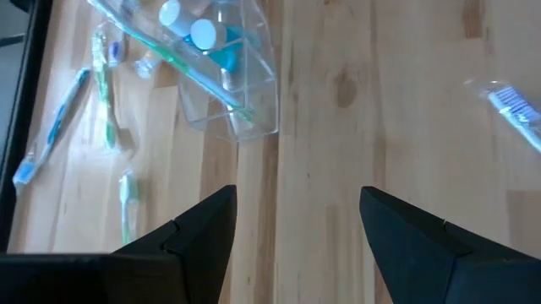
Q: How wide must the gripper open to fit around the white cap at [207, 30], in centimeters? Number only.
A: 3
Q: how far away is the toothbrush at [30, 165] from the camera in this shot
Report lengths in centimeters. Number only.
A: 38
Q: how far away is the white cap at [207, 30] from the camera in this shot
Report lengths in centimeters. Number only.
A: 22
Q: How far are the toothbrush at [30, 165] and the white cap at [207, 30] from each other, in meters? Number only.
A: 0.35
